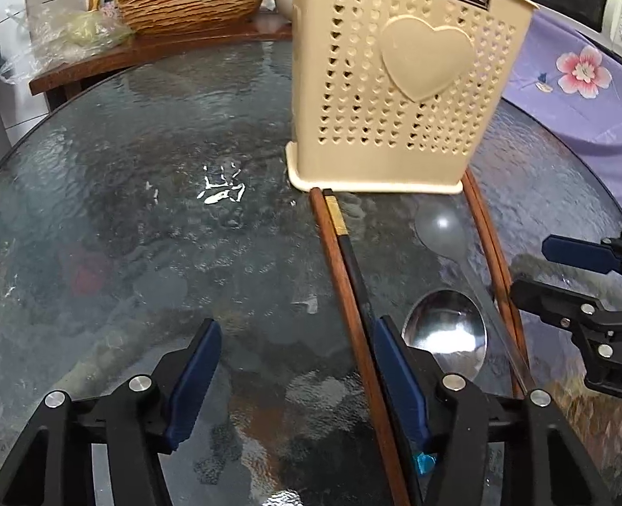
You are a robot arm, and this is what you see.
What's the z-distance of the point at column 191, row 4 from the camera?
approximately 462 mm
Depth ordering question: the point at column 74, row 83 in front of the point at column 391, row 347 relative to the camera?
no
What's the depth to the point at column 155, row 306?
approximately 142 mm
